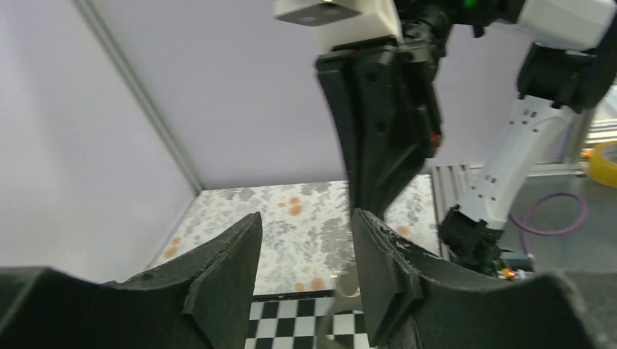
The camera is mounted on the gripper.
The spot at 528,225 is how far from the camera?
It's 618mm away.
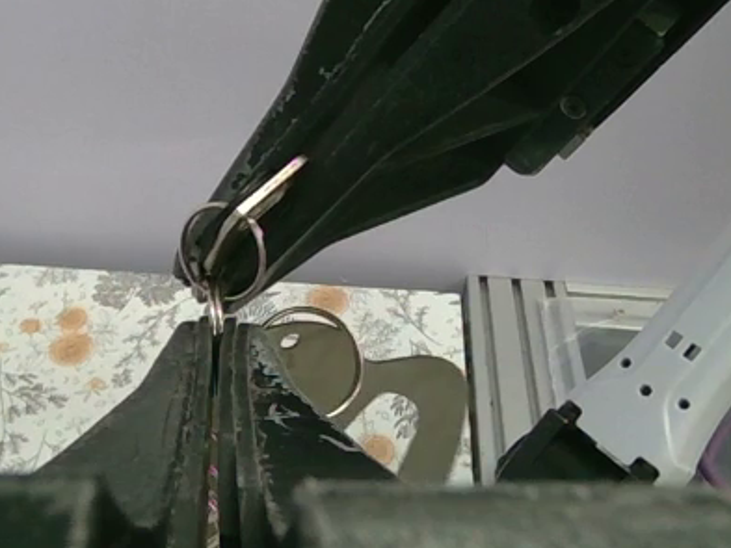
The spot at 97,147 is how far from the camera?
It's 711mm away.
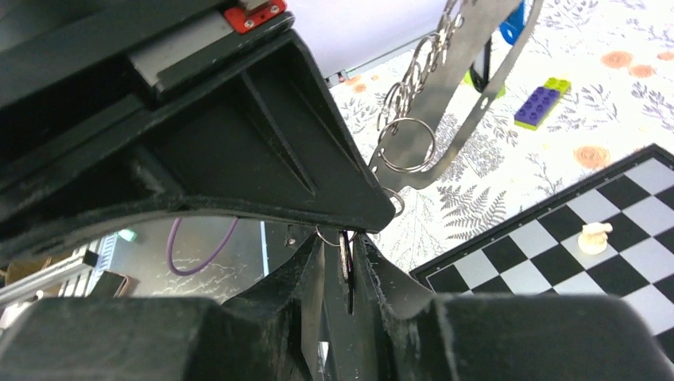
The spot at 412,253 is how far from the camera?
It's 444mm away.
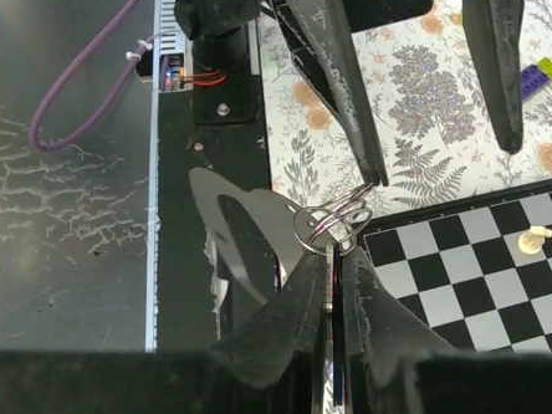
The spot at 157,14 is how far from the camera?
It's 707mm away.
